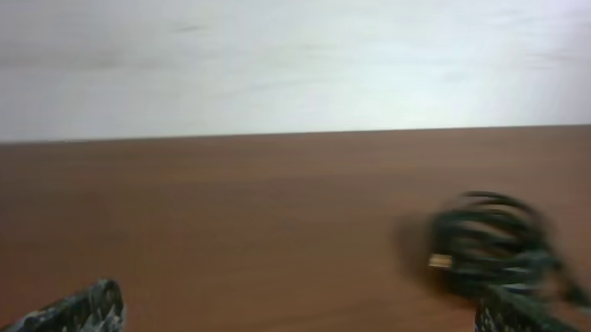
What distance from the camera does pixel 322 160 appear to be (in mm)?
557

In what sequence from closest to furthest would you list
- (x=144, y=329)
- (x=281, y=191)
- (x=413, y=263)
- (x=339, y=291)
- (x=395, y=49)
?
(x=144, y=329) < (x=339, y=291) < (x=413, y=263) < (x=281, y=191) < (x=395, y=49)

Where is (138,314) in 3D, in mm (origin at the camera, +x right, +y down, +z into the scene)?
(-130, 123, 307)

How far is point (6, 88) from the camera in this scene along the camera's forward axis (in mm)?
545

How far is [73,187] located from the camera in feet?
1.552

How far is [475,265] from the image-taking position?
1.035 feet

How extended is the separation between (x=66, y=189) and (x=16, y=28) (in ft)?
0.785

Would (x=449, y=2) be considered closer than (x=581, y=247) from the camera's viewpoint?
No

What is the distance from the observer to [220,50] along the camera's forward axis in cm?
56.4

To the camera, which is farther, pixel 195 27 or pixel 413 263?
pixel 195 27

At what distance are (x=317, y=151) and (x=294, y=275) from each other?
0.882 feet

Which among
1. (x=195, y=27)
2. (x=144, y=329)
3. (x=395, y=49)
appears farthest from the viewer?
(x=395, y=49)

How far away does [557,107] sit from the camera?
70.2cm

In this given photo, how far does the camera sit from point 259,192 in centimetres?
47.5

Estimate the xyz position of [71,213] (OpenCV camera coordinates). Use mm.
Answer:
(-255, 54, 425)

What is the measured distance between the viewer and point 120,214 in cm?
42.6

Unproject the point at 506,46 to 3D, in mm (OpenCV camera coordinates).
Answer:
(366, -209, 628)

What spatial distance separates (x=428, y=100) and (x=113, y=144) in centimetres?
53.2

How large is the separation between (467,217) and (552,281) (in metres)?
0.099

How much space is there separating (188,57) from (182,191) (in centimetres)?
21.6

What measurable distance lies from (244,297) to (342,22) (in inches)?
17.09

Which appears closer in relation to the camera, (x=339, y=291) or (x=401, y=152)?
(x=339, y=291)

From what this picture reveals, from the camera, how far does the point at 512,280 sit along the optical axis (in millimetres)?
307
